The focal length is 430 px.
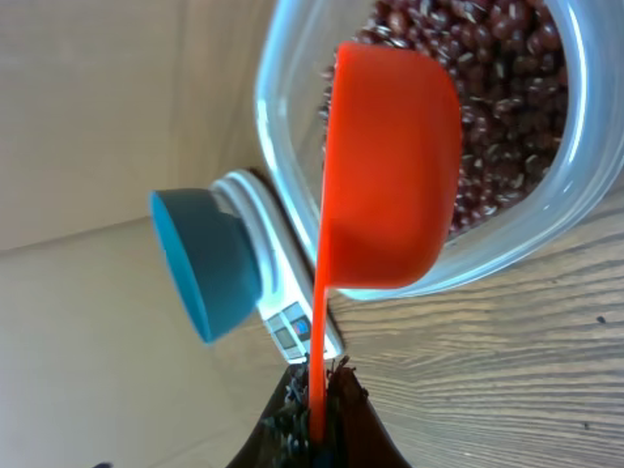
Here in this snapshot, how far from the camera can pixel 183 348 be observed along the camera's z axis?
116.8 cm

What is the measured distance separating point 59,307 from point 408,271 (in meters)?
1.182

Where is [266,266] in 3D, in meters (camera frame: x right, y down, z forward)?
(-0.043, 0.031, 0.413)

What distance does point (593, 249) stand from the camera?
0.160 meters

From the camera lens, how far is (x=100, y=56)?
0.539 meters

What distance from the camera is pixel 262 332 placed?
0.645 meters

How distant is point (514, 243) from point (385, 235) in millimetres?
37

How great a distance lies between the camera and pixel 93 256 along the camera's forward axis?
1126 millimetres

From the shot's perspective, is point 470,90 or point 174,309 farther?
point 174,309

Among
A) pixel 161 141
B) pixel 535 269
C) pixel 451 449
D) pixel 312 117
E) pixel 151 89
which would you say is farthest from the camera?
pixel 161 141

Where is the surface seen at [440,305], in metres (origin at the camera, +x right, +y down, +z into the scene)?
(0.078, 0.043, 0.254)

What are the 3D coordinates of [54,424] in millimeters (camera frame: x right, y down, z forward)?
(-600, 444, 1011)

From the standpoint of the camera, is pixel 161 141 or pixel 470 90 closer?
pixel 470 90

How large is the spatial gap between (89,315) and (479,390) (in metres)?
1.082

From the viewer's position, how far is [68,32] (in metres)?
0.485

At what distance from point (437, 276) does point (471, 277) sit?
12 mm

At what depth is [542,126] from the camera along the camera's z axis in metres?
0.121

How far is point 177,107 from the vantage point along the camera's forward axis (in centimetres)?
68.1

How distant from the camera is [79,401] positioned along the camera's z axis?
41.05 inches

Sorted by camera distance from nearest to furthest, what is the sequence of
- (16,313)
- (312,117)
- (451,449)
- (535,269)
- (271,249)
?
(535,269), (312,117), (451,449), (271,249), (16,313)

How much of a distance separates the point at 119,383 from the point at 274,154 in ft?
3.522

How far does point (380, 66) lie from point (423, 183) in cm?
3.0

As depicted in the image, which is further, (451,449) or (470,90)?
(451,449)
